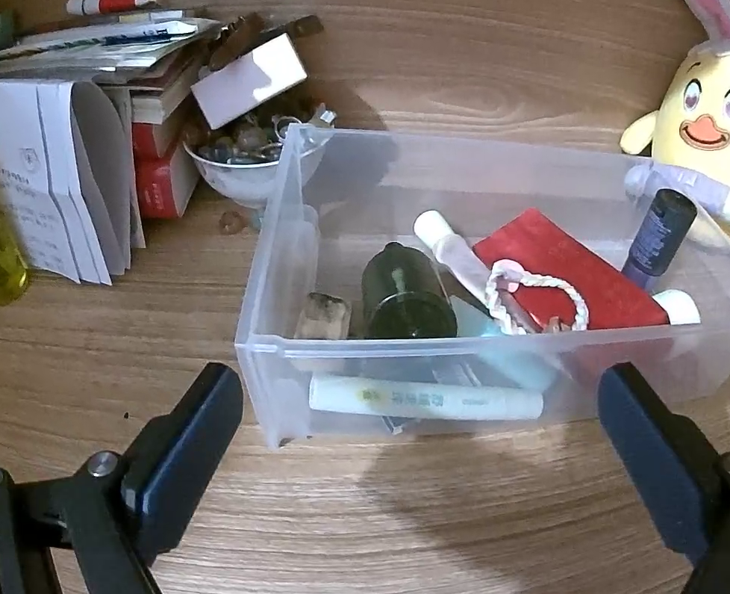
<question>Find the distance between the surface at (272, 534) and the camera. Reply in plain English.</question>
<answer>Somewhere near 172 mm.</answer>
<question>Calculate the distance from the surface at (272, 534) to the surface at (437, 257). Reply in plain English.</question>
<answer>Best guess: 179 mm.</answer>
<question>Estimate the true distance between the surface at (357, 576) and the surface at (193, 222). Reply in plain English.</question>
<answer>It comes to 254 mm.</answer>
